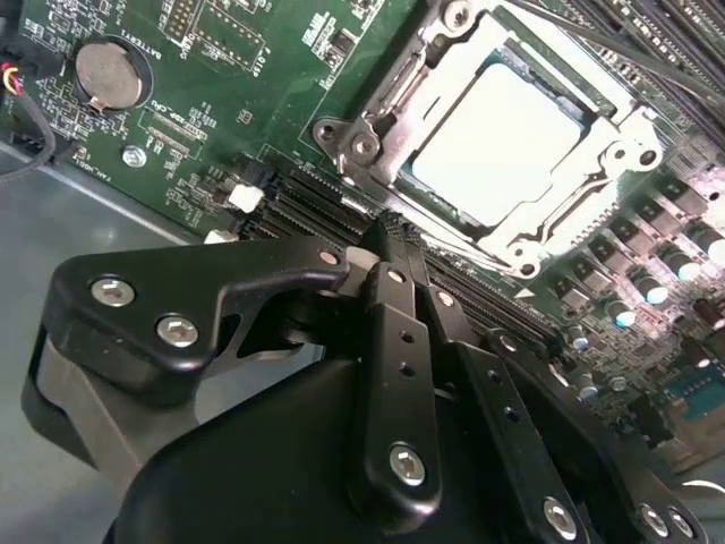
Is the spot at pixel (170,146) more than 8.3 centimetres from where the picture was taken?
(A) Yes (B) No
A
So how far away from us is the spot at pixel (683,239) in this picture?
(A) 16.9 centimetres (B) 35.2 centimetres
A
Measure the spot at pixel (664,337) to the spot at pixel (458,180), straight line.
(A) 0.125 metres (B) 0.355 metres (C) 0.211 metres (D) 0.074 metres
A
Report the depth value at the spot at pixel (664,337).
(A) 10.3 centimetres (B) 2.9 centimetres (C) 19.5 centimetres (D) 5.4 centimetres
C
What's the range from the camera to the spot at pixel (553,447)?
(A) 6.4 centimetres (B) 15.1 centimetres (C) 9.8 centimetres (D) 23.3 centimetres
C
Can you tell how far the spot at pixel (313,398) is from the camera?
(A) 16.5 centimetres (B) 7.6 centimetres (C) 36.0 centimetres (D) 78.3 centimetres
B
